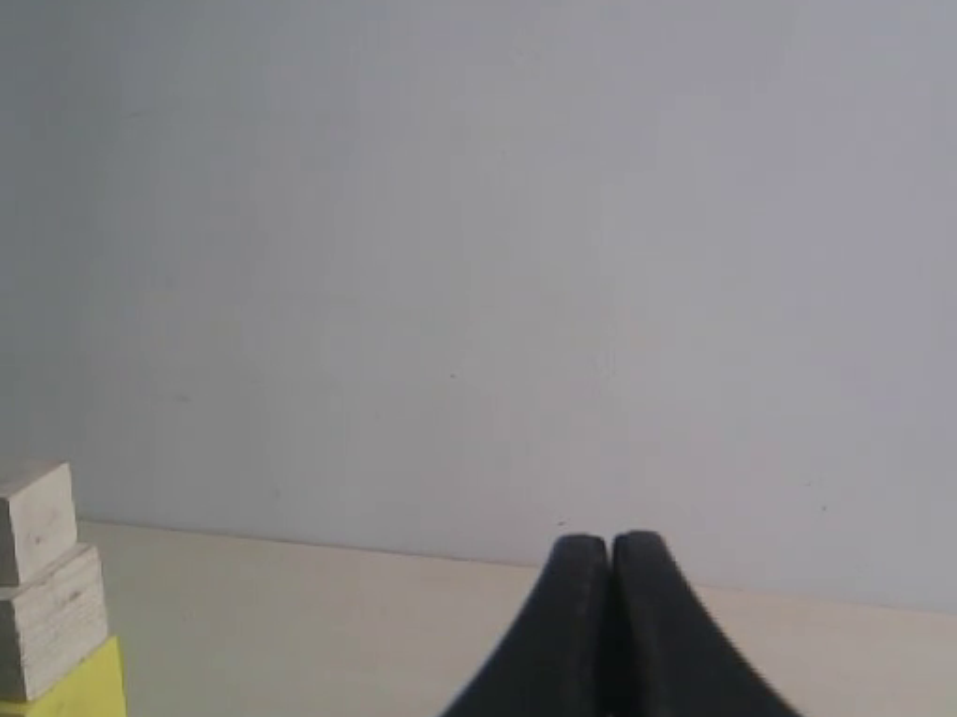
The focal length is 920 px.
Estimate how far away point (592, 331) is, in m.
0.727
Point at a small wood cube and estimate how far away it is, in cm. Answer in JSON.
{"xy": [40, 532], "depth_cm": 39.3}
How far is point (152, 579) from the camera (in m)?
0.754
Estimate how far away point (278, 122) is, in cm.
71.9
